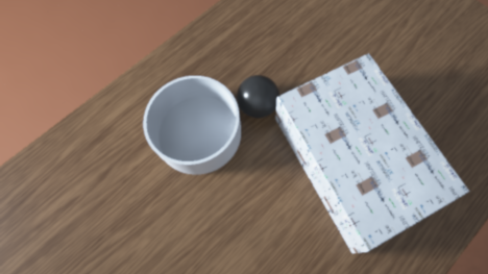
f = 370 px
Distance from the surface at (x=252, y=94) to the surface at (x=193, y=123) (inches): 5
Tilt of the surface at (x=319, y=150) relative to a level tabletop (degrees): 0
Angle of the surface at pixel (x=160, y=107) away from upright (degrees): 1
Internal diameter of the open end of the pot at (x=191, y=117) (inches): 5
